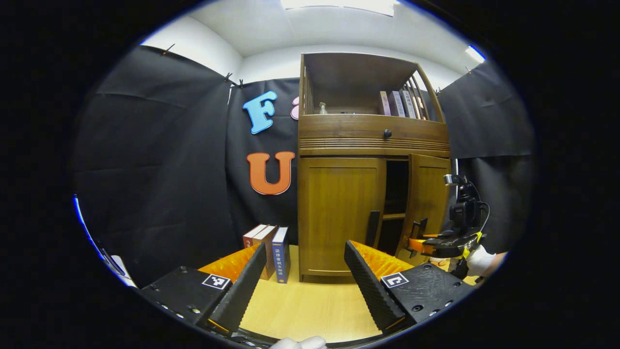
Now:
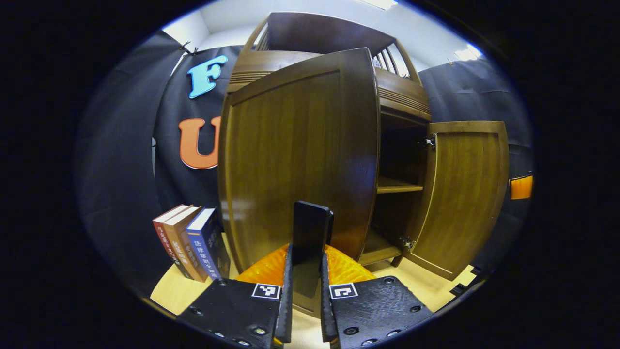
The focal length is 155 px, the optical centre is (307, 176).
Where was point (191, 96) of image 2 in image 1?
[252, 131]
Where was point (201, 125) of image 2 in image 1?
[266, 159]
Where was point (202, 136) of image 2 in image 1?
[268, 168]
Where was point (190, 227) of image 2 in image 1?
[273, 240]
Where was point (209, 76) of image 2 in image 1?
[265, 113]
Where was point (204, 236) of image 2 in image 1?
[283, 247]
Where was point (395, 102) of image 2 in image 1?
[418, 149]
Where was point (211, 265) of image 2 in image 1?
[282, 266]
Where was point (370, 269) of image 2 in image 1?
hidden
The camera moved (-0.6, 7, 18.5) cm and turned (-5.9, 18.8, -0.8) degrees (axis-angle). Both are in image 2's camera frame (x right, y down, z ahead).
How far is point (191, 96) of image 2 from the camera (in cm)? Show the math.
Same point in image 1: (252, 131)
Lens distortion: too large to triangulate
Depth: about 54.2 cm
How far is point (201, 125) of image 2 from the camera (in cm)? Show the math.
Same point in image 1: (266, 159)
Lens distortion: too large to triangulate
Depth: about 59.5 cm
